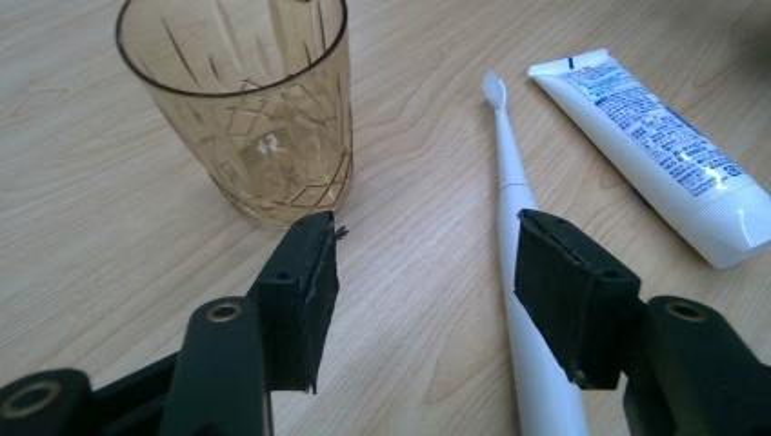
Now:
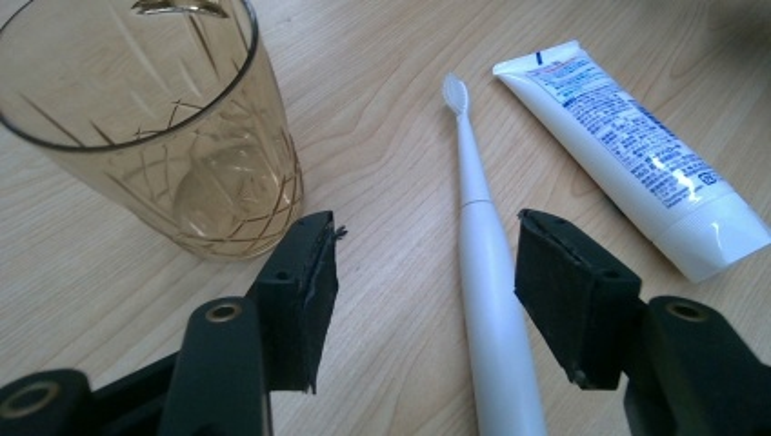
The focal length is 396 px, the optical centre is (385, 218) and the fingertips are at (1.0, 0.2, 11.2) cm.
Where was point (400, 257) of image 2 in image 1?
[441, 233]
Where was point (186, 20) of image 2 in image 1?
[269, 4]
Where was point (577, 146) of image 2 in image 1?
[607, 141]
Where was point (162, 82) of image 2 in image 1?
[237, 59]
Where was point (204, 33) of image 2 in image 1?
[283, 16]
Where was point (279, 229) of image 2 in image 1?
[331, 201]
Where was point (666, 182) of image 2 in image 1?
[693, 173]
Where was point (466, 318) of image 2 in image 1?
[504, 292]
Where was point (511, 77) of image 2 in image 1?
[546, 78]
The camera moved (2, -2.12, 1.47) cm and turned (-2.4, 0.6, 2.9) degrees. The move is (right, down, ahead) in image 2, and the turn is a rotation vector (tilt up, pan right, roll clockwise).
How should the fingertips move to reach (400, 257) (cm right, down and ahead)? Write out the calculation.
In image 1: (441, 233)
Lens distortion: small
Corrected for the turn = (441, 233) rotated by (2.4, -0.6, -2.9) degrees = (437, 214)
Parallax in y = 214 - 257 = -43 px
Pixels from centre = 214 - 218 = -4 px
Depth = (focal length * move down - pixels from centre * move ahead) / parallax = (396 * (-2.12) - (-4) * 1.47) / (-43) = (-839.52 - (-5.88)) / (-43) = -833.64 / (-43) = 19.4 cm
Right of the camera = (x - centre x) * depth / focal length = (400 - 385) * 19.4 / 396 = 0.7 cm
Down from the camera = (y - centre y) * depth / focal length = (257 - 218) * 19.4 / 396 = 1.9 cm
From the fingertips = (right, down, depth) - fingertips = (0.7, 1.9, 19.4) - (1.0, 0.2, 11.2) = (-0.3, 1.7, 8.2) cm
Would closing now pinch that exact spot? no
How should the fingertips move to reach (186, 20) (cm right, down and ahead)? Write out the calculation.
In image 1: (269, 4)
Lens distortion: small
Corrected for the turn = (269, 4) rotated by (2.4, -0.6, -2.9) degrees = (250, -12)
Parallax in x = 250 - 186 = 64 px
Pixels from centre = 250 - 385 = -135 px
Depth = (focal length * move right - pixels from centre * move ahead) / parallax = (396 * 2 - (-135) * 1.47) / 64 = (792 - (-198.45)) / 64 = 990.45 / 64 = 15.5 cm
Right of the camera = (x - centre x) * depth / focal length = (186 - 385) * 15.5 / 396 = -7.8 cm
Down from the camera = (y - centre y) * depth / focal length = (20 - 218) * 15.5 / 396 = -7.8 cm
From the fingertips = (right, down, depth) - fingertips = (-7.8, -7.8, 15.5) - (1.0, 0.2, 11.2) = (-8.8, -8.0, 4.3) cm
Would closing now pinch that exact spot? no
